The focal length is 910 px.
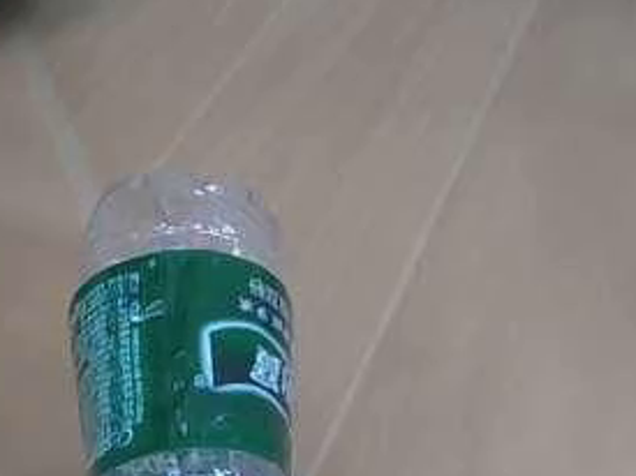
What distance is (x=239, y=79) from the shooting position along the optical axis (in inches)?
20.34

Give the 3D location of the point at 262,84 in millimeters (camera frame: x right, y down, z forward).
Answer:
(-32, -84, 516)

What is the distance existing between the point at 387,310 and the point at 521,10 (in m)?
0.260

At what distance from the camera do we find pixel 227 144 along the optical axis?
475 mm

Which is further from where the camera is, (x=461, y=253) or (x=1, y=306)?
(x=461, y=253)

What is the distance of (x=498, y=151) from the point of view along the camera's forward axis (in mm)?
484

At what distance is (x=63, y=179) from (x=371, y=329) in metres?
0.172

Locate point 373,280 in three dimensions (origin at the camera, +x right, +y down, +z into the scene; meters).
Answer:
(0.023, 0.019, 0.409)

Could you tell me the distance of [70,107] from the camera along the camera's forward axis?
486 mm

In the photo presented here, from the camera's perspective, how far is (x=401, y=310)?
1.303ft

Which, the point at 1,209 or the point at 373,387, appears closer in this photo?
the point at 373,387

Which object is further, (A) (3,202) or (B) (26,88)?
(B) (26,88)

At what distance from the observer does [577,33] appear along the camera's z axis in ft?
1.857

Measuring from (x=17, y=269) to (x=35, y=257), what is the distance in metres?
0.011

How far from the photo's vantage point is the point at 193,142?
1.557 feet

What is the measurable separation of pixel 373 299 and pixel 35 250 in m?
0.154

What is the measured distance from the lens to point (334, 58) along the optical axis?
537mm

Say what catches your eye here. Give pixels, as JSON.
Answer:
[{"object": "green label", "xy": [181, 384]}]
